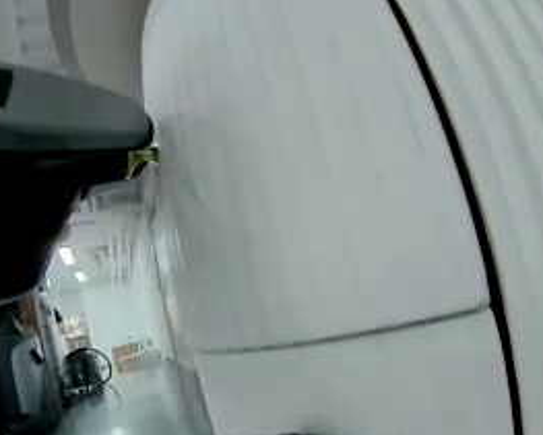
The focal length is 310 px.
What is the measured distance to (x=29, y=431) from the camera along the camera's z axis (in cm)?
134.0

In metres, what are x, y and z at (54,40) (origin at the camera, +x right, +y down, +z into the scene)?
(-0.187, -0.160, 0.238)

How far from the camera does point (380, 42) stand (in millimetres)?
97

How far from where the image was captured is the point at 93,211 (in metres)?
4.293

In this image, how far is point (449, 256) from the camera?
0.079 m

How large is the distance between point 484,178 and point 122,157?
158mm

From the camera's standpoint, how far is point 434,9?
0.299 ft

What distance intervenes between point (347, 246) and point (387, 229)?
0.045 ft

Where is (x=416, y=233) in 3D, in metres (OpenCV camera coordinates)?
(0.042, 0.004, 0.085)

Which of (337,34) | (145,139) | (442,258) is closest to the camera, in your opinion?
(442,258)

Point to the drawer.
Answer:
[267, 99]

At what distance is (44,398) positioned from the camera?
164.5cm

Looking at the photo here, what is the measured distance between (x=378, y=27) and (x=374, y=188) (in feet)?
0.184

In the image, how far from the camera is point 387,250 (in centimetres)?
9.1

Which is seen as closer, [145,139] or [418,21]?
[418,21]

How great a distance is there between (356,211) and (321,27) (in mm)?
72

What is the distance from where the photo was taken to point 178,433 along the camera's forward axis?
124.9cm

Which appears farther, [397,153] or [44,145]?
[44,145]
